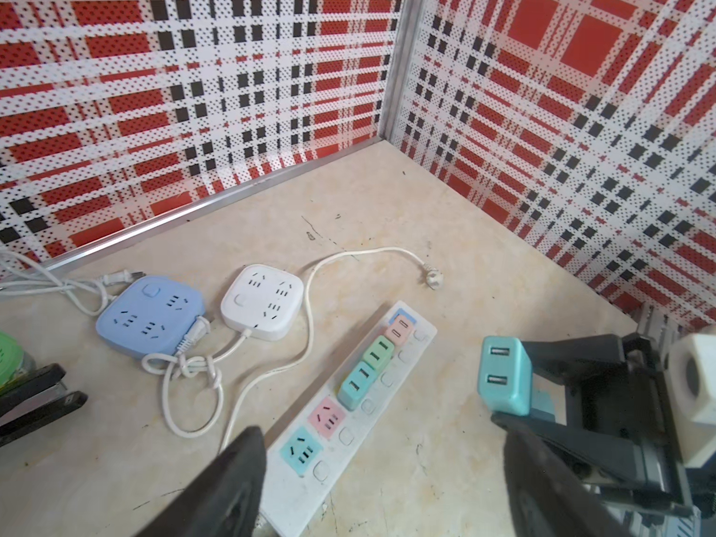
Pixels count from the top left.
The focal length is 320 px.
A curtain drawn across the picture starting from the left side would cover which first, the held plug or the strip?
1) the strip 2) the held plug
1
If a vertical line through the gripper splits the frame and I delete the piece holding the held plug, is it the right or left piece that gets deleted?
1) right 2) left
1
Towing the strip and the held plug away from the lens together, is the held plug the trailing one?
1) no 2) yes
2
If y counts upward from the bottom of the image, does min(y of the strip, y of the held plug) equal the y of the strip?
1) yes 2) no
1
